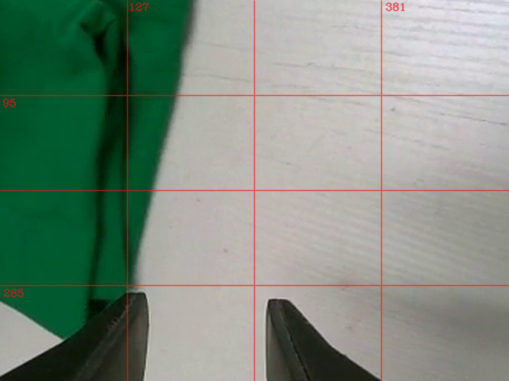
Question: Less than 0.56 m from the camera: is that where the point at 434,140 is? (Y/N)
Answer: Y

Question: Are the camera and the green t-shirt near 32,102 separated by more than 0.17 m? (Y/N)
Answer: Y

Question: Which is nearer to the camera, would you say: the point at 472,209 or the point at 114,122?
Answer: the point at 472,209

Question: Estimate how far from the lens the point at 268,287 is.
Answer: 0.303 m

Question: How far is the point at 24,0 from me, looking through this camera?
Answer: 0.328 m

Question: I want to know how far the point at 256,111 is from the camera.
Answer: 0.292 m

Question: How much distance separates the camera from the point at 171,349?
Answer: 0.341 m

